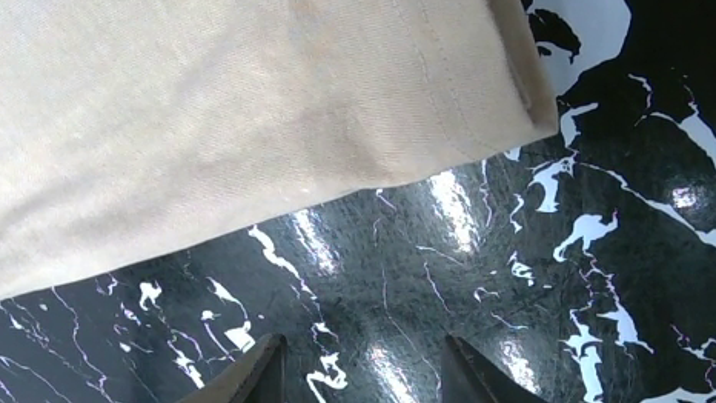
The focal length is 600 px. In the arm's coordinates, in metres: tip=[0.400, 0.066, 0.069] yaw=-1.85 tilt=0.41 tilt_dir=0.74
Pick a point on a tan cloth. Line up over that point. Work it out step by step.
Tan cloth: at (172, 69)
Where the gripper would land: (428, 220)
Error right in the image ≈ -0.081 m
Error up in the image ≈ 0.042 m
Image right, in the arm's axes = (cos(yaw), sin(yaw)) = (cos(-1.85), sin(-1.85)) = (-0.276, -0.961)
Image up, in the arm's axes = (-sin(yaw), cos(yaw)) = (0.961, -0.276)
Move = error right × image right + error up × image up = -0.081 × (-0.276, -0.961) + 0.042 × (0.961, -0.276) = (0.063, 0.066) m
New position = tip + move = (0.400, 0.066) + (0.063, 0.066) = (0.463, 0.132) m
Length of the move = √(0.063² + 0.066²) = 0.091 m
Lined up before moving (within 0.02 m)? 0.091 ≥ 0.02, so no
